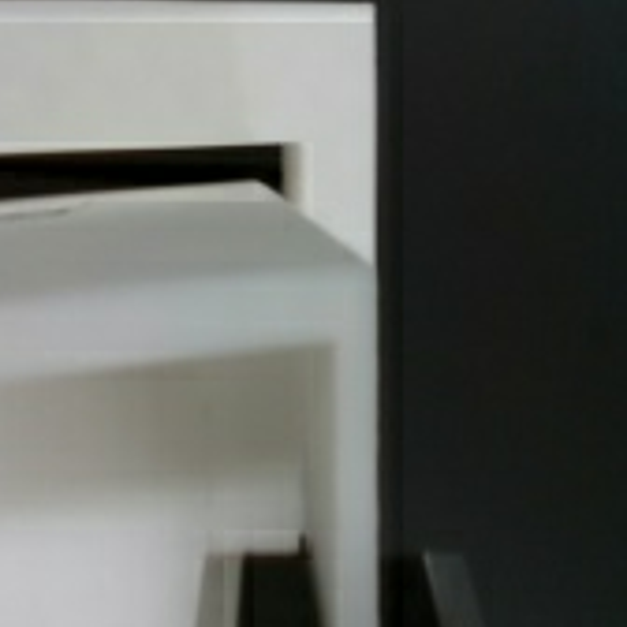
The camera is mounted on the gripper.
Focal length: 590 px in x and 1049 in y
The 3D distance between pixel <158, 404> and pixel <584, 9> comes to 16.9 centimeters.
Relative to the camera, pixel <397, 244> sits at a depth of 19.1 centimeters.
The direct distance between pixel <397, 244> and pixel <434, 457> works out to 4.3 centimeters.
The direct distance between pixel <520, 210> and pixel <472, 341> works out to 3.0 centimeters.
Of pixel <434, 457> and pixel <72, 95>, the one sitting further away is pixel <434, 457>.
